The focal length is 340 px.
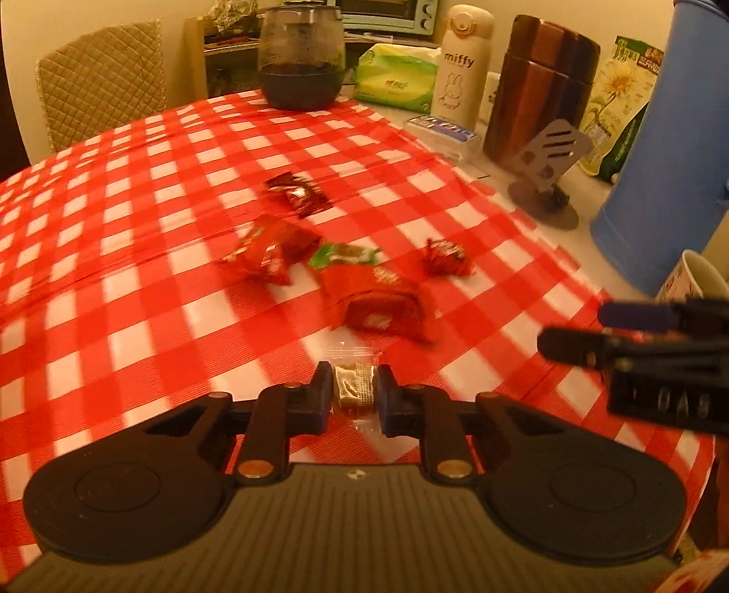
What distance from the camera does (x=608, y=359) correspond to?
114 mm

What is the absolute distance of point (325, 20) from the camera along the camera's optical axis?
1.158 feet

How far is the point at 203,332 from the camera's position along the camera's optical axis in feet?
0.60

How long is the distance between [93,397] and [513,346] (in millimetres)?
255

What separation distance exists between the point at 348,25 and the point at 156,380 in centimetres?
118.4

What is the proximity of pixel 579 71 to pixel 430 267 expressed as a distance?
0.30 m

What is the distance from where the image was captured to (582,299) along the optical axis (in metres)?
0.23

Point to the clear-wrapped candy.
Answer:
[354,389]

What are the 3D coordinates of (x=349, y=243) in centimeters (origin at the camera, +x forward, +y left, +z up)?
(24.4, 0.4, 3.2)

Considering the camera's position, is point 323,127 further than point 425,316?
Yes

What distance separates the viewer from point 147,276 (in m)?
0.21

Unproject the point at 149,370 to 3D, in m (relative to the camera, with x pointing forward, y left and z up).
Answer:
(0.162, 0.116, -0.047)

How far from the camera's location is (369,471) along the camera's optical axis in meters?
0.06

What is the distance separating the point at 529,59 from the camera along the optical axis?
276mm

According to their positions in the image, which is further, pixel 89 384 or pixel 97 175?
pixel 97 175

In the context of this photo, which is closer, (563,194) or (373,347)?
(373,347)

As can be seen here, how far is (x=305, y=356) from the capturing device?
181 millimetres

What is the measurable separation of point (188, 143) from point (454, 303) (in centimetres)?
35.3
